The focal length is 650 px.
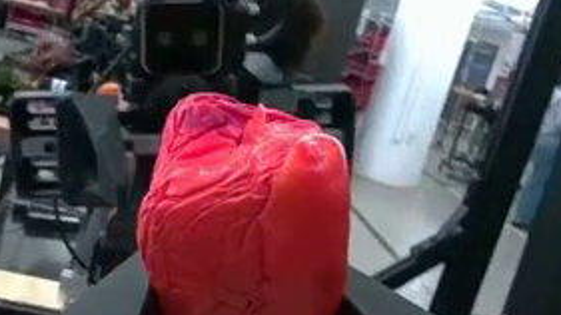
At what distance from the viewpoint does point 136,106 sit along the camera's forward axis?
0.342 meters

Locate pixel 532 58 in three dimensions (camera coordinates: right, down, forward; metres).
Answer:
(0.246, -0.098, 0.687)

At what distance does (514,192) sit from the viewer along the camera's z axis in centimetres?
71.4

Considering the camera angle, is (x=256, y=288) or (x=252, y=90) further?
(x=252, y=90)

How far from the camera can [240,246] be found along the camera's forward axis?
8.4 cm

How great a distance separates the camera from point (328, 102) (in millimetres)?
380

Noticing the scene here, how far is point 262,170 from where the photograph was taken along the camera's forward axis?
8.6cm

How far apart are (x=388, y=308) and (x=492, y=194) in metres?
0.661

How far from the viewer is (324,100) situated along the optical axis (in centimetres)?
37.9

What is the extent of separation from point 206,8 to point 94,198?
116 mm

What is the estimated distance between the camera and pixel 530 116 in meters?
0.699

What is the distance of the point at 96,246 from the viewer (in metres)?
0.663

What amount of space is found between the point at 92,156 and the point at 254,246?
23.5cm

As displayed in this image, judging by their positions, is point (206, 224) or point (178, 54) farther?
point (178, 54)

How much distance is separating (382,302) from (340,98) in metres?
0.303

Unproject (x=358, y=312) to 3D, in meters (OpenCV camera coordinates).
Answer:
(0.010, 0.020, 0.084)

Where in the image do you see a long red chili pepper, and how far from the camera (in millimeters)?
(242,288), 85 millimeters
